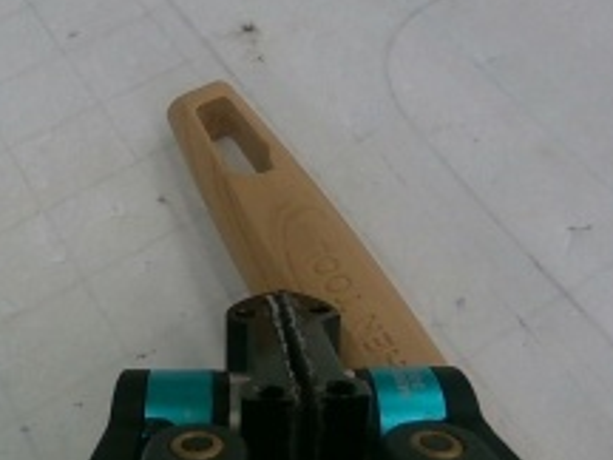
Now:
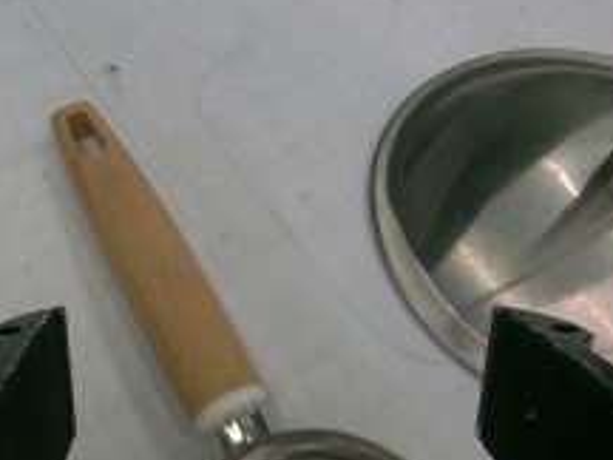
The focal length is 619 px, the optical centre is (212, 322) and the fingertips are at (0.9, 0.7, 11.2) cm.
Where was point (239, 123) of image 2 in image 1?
[458, 111]
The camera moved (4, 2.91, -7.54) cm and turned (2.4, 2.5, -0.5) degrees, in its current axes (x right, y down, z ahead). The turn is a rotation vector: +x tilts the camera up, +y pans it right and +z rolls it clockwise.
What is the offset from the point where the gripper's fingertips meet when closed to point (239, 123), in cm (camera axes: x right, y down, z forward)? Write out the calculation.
Same point in image 1: (458, 111)
Lens distortion: small
Without the rotation = (458, 111) rotated by (-2.4, -2.5, 0.5) degrees = (426, 145)
Disparity in x = 426 - 239 = 187 px
Pixels from centre = 426 - 212 = 214 px
Depth = (focal length * move right - pixels from centre * move ahead) / disparity = (619 * 4 - 214 * (-7.54)) / 187 = (2476 - (-1613.56)) / 187 = 4089.56 / 187 = 21.9 cm
Right of the camera = (x - centre x) * depth / focal length = (239 - 212) * 21.9 / 619 = 1.0 cm
Down from the camera = (y - centre y) * depth / focal length = (123 - 322) * 21.9 / 619 = -7.0 cm
Offset = (right, down, depth) - fingertips = (1.0, -7.0, 21.9) - (0.9, 0.7, 11.2) = (0.1, -7.7, 10.7) cm
Between the fingers? no
